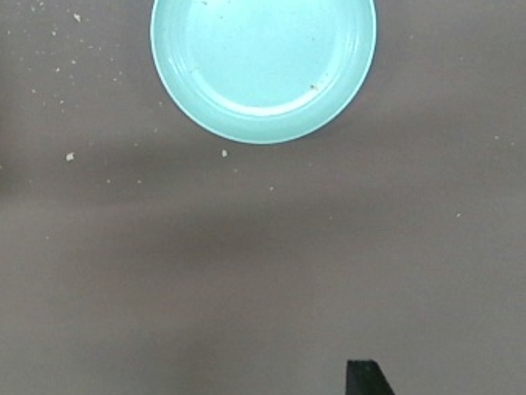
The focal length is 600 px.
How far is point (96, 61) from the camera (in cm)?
56.5
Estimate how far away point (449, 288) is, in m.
0.60
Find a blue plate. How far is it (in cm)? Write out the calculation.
Position in the image: (263, 11)
Opposite edges: (150, 30), (375, 30)
Size in the image = 375 - 150 = 225 px
Real size ~ 19.9 cm
Distance = focal length * real size / size in the image = 600 * 19.9 / 225 = 53.1 cm
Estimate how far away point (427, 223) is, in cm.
58.9
